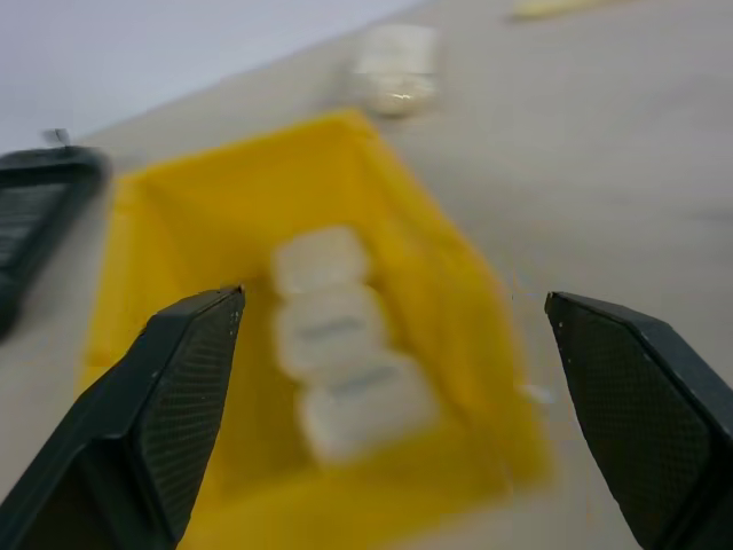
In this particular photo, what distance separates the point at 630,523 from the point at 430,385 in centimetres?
9.9

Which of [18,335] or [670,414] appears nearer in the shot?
[670,414]

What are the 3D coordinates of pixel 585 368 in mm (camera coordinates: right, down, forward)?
(41, 17, 84)

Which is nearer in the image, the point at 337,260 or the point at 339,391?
the point at 339,391

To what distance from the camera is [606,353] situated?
7.8 centimetres

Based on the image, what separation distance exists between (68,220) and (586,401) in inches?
14.57

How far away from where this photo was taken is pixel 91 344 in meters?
0.134

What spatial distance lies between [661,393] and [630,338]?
0.033 ft

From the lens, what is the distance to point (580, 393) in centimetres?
8.6

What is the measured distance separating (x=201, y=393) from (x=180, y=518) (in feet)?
0.060

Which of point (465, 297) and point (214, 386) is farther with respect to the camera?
point (465, 297)

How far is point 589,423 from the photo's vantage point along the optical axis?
0.083 metres

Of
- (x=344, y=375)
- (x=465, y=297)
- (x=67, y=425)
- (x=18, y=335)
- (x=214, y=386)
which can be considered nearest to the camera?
(x=67, y=425)

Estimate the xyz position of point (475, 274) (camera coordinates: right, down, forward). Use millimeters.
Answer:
(32, -1, 131)

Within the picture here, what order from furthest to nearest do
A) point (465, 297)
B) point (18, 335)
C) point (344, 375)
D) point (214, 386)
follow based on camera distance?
1. point (18, 335)
2. point (344, 375)
3. point (465, 297)
4. point (214, 386)

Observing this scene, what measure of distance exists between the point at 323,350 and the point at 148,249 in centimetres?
8.6

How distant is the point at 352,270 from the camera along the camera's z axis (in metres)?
0.215

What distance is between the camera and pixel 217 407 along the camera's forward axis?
0.260 feet

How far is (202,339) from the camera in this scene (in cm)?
7.5

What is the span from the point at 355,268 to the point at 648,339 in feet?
0.508

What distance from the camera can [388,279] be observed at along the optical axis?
0.215m

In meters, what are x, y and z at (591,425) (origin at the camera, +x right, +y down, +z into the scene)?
(0.041, 0.027, 0.082)

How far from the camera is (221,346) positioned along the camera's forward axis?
0.083 metres
